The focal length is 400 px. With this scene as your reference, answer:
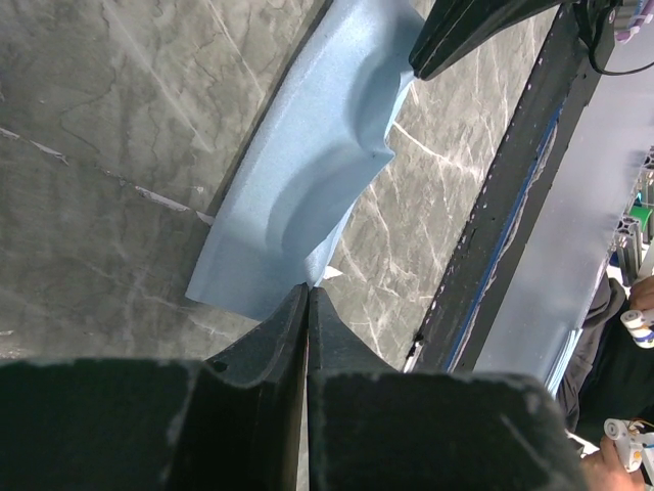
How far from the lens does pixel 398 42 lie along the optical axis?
0.545ft

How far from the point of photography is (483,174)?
27.9cm

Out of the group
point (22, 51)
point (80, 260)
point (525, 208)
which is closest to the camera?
point (22, 51)

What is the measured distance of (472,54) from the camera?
0.229 metres

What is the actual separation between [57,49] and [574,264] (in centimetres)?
58.9

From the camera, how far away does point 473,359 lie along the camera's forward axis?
35.7 centimetres

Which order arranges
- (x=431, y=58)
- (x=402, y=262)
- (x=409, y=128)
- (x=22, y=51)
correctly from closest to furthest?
(x=22, y=51)
(x=431, y=58)
(x=409, y=128)
(x=402, y=262)

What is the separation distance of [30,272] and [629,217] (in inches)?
31.89

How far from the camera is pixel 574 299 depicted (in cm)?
59.1

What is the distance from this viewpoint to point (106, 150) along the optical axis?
0.116 meters

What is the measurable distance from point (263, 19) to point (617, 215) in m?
0.703

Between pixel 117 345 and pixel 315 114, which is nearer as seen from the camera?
pixel 117 345

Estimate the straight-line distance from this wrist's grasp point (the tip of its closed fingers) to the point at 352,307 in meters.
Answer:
0.074

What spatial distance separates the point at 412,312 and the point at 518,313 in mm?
205

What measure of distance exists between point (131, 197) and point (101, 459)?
10.9 centimetres

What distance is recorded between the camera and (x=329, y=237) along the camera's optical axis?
0.165 m

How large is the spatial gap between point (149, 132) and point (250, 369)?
85 mm

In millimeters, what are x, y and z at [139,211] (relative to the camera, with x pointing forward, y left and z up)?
(127, 59, 12)

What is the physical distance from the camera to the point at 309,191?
166mm

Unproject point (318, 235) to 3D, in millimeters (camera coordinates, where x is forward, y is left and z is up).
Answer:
(163, 3, 5)

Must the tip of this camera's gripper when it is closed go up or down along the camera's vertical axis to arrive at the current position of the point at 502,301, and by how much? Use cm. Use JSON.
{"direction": "down", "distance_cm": 3.1}

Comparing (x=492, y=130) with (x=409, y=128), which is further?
(x=492, y=130)

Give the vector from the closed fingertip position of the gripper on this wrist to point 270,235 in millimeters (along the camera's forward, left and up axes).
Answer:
(10, 16, 23)

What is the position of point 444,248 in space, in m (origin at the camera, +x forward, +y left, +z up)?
(0.270, -0.080, 0.000)

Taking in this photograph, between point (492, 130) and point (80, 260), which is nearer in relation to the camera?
point (80, 260)

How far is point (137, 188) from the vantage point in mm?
124

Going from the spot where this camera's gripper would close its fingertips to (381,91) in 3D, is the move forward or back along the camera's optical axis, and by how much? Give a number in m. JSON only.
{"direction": "forward", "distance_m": 0.019}
